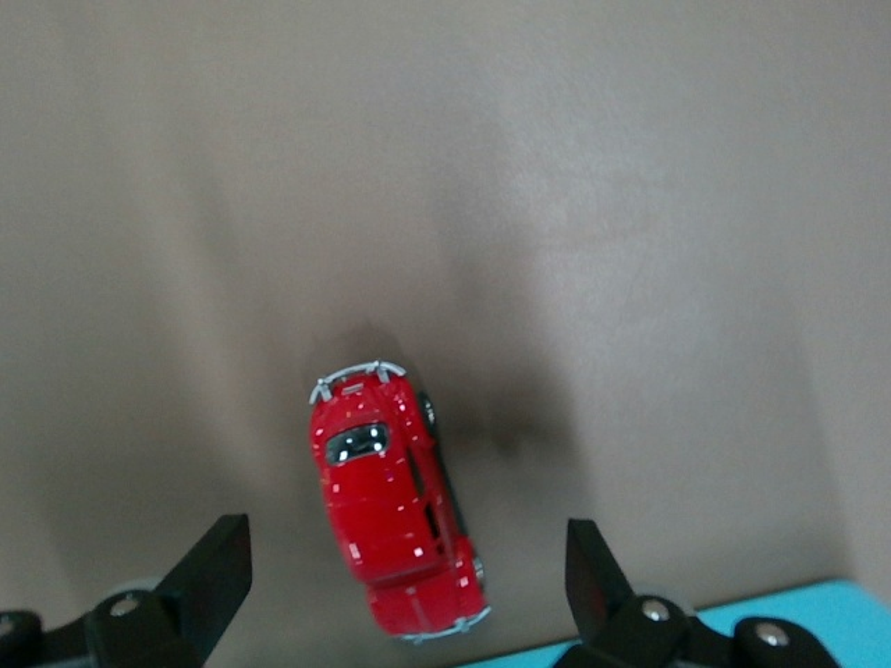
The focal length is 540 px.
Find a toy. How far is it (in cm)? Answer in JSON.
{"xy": [397, 522], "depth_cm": 18.1}
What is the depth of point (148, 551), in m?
0.235
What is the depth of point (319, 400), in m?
0.202
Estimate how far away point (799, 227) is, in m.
0.195
